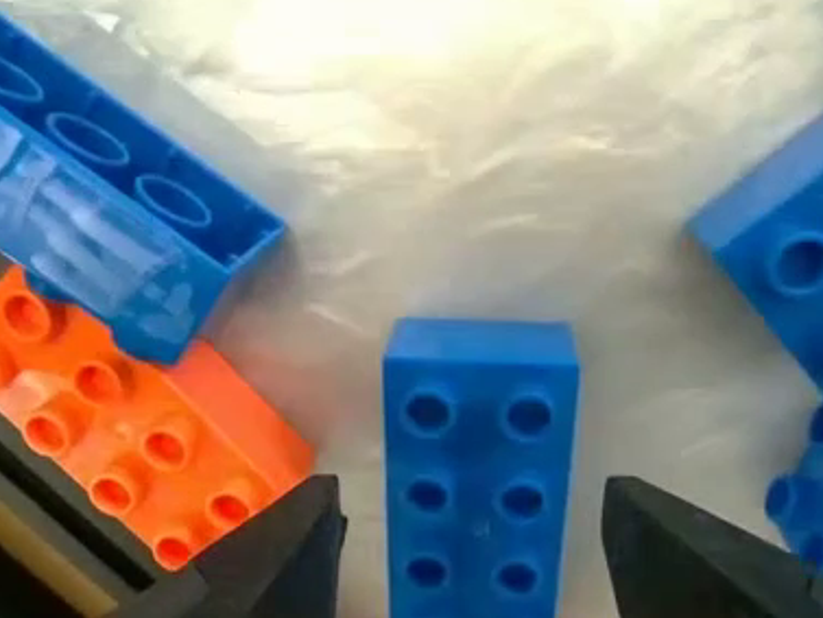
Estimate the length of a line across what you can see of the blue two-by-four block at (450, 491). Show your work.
True size ≈ 2.9 cm
Edge pixels: (387, 491), (566, 491)
Apparent size = 566 - 387 = 179 px
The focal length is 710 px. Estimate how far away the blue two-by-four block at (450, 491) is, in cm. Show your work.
Distance = focal length * true size / apparent size = 710 * 2.9 / 179 = 11.5 cm
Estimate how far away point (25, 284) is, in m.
0.112
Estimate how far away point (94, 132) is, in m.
0.109
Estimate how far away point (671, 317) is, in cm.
12.4
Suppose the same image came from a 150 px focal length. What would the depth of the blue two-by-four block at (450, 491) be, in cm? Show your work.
Distance = focal length * true size / apparent size = 150 * 2.9 / 179 = 2.4 cm
